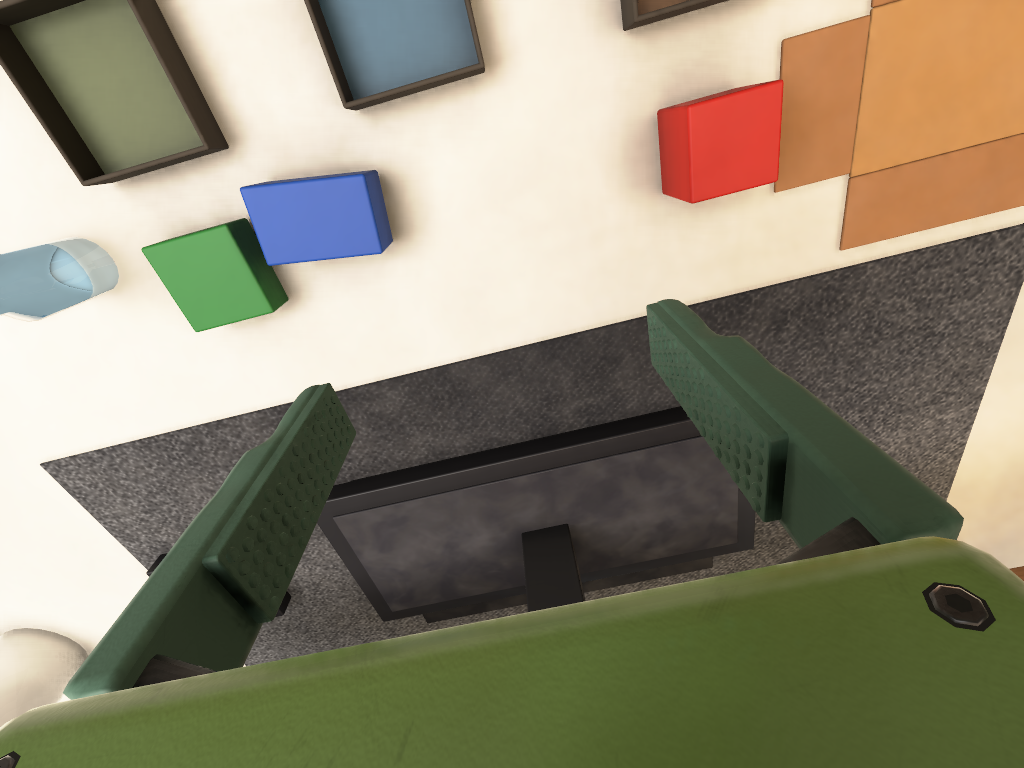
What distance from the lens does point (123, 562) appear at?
0.490m

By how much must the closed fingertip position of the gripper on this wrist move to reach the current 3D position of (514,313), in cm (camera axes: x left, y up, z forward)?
(-0.9, 5.6, 22.0)

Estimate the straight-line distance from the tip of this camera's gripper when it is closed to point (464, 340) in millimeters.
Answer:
235

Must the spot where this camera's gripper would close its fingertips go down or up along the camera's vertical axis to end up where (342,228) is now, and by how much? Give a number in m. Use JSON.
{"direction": "up", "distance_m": 0.099}

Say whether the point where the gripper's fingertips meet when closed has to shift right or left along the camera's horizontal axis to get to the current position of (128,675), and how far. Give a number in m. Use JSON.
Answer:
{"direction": "left", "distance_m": 0.053}

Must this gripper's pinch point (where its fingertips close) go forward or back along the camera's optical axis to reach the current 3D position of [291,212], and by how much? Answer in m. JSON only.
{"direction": "forward", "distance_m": 0.137}

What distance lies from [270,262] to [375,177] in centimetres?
9.2

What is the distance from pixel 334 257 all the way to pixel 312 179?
0.159ft

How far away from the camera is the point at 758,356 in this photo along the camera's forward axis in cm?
9.7

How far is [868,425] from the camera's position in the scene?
1.442 ft

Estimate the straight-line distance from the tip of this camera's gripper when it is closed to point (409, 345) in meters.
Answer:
0.246

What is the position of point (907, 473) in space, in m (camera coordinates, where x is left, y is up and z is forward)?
(-0.057, -0.013, 0.063)

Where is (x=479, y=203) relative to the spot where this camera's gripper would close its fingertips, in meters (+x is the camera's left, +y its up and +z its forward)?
(0.017, 0.130, 0.177)

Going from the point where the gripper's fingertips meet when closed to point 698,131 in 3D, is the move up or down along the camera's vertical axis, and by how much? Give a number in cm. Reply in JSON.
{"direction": "up", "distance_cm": 14.5}

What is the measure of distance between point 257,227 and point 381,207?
0.081 meters

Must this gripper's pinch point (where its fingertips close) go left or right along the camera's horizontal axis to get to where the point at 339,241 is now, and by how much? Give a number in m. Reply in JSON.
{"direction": "left", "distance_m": 0.109}

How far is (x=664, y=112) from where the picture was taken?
0.937ft

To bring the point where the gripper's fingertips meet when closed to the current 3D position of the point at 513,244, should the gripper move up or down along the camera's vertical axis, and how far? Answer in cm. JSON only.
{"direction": "up", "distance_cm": 10.5}

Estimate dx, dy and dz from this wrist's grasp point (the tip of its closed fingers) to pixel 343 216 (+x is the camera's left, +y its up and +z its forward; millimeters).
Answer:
(103, 106, 140)

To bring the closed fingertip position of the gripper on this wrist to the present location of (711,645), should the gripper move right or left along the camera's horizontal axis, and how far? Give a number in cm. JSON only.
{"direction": "right", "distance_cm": 2.5}
